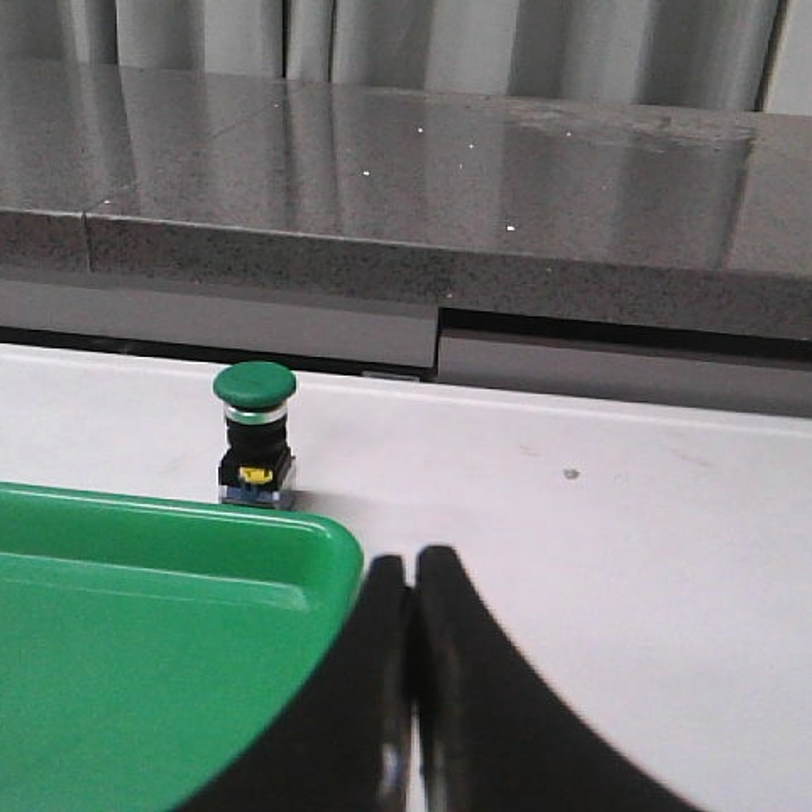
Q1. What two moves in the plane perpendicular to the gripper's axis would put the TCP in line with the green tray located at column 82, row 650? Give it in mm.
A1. 133 mm left and 145 mm down

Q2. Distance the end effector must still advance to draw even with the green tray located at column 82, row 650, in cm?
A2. roughly 17.7 cm

